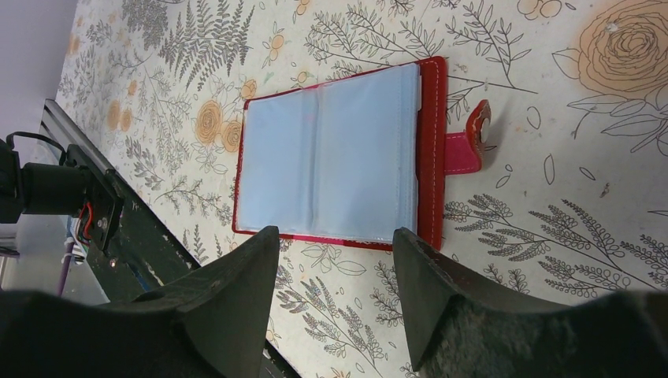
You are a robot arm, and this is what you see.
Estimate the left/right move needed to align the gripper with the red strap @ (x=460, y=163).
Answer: Right: 0.062m.
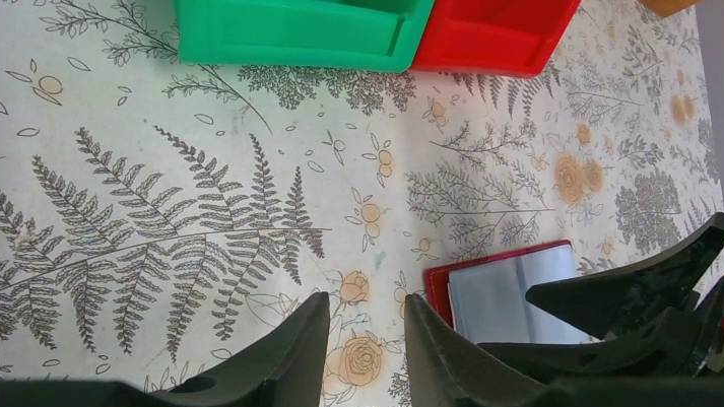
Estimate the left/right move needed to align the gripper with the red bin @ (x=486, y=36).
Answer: Right: 0.068m.
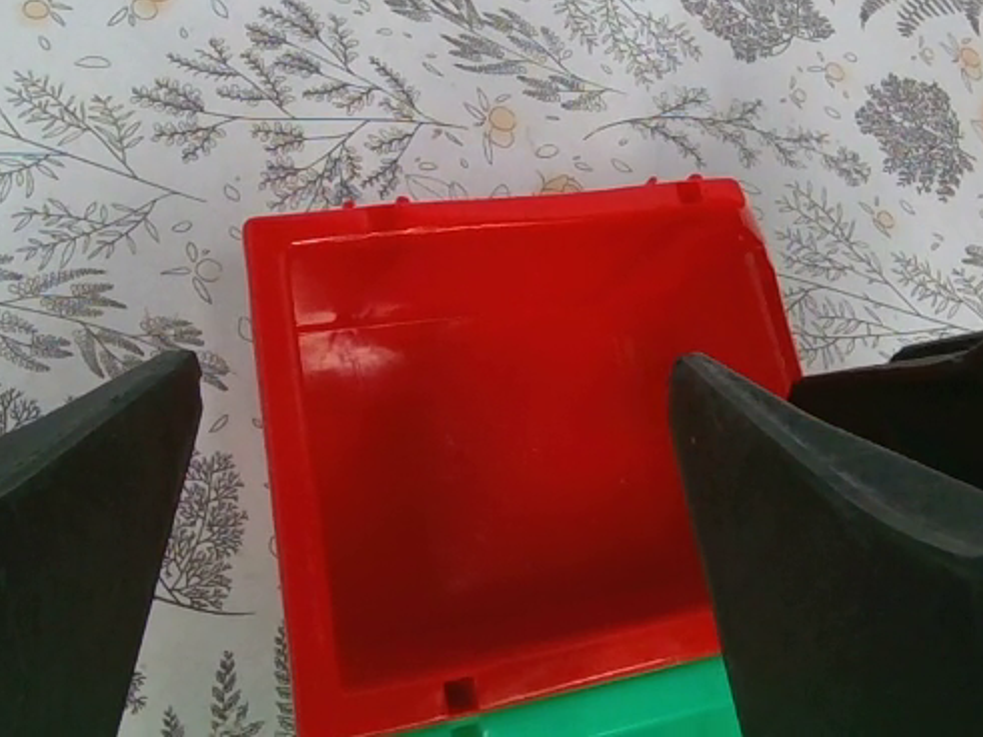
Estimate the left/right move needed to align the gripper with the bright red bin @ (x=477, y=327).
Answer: Right: 0.012m.
